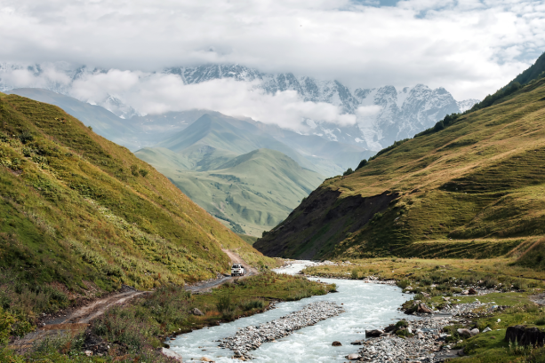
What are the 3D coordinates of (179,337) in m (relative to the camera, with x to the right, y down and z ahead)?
(-6.80, 11.86, 31.56)

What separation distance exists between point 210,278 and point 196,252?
21.3 feet

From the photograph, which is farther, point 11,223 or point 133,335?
point 11,223

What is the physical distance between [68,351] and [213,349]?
434 inches

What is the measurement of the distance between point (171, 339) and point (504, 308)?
27475mm

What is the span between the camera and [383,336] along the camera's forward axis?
2994cm

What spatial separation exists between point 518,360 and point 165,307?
27.3 m

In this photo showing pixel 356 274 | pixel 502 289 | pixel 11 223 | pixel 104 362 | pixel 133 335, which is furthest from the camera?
pixel 356 274

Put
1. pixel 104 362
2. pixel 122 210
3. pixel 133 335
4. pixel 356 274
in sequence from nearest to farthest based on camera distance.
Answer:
pixel 104 362
pixel 133 335
pixel 122 210
pixel 356 274

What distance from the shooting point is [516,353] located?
67.2ft

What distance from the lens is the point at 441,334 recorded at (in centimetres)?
2884

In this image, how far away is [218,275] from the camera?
62.2 m

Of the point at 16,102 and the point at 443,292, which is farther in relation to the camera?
the point at 16,102

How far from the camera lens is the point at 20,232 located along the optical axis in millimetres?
36937

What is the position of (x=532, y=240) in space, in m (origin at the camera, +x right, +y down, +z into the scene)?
(44.24, 10.16, 64.97)

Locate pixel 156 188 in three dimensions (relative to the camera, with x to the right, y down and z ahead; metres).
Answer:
(-21.07, 1.85, 82.08)

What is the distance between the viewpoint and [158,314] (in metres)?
34.3

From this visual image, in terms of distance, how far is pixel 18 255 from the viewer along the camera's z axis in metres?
33.8

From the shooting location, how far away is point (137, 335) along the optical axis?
2499cm

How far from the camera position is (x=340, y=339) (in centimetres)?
3048

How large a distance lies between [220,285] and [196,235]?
1815cm

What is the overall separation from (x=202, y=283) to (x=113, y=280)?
1513 cm

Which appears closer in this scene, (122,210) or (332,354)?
(332,354)
